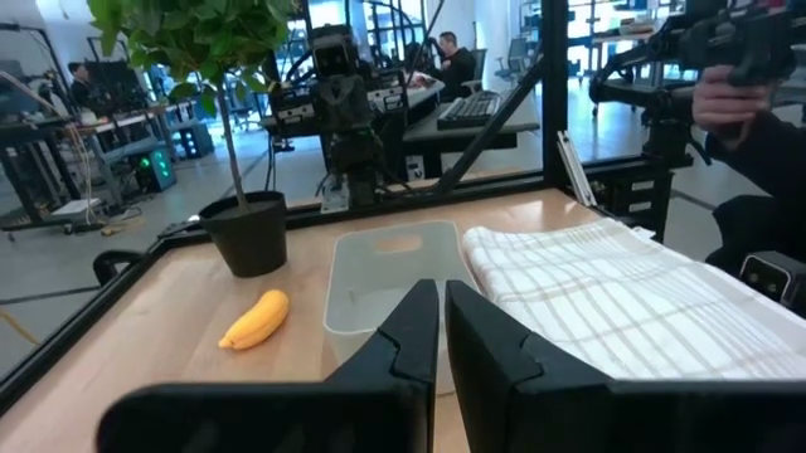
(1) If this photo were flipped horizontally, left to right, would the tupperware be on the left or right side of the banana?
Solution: left
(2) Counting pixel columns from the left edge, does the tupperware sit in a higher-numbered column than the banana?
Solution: yes
